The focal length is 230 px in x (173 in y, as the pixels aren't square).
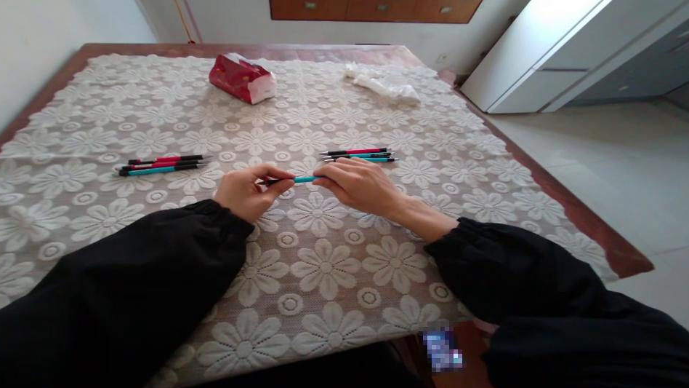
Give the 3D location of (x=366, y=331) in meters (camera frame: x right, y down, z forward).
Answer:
(0.024, 0.207, 0.266)

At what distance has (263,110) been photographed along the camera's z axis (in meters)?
0.467

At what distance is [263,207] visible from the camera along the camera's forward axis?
278mm

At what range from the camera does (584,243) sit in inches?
15.46

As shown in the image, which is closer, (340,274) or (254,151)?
(340,274)

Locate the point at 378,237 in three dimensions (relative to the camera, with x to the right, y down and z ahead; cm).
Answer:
(4.7, 8.3, 33.7)

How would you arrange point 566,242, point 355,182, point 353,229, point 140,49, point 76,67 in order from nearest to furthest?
point 355,182
point 353,229
point 566,242
point 76,67
point 140,49

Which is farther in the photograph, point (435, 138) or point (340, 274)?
point (435, 138)

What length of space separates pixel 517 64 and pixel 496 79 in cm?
18.1

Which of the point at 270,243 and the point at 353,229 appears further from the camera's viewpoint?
the point at 353,229

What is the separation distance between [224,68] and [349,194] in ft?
1.482

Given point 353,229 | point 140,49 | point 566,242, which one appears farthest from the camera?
point 140,49

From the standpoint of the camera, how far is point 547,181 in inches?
18.54

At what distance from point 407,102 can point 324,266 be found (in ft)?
1.739

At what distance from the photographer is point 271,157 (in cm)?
39.3

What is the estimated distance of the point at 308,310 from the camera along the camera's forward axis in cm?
26.7

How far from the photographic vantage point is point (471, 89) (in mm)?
2024

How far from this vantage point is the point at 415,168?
43.2 centimetres

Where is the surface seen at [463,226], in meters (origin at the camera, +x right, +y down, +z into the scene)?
(0.148, 0.055, 0.303)

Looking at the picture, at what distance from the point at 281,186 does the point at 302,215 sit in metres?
0.069

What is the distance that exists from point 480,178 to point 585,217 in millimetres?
183

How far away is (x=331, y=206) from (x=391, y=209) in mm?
93

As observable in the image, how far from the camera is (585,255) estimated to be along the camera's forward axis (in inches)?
14.98
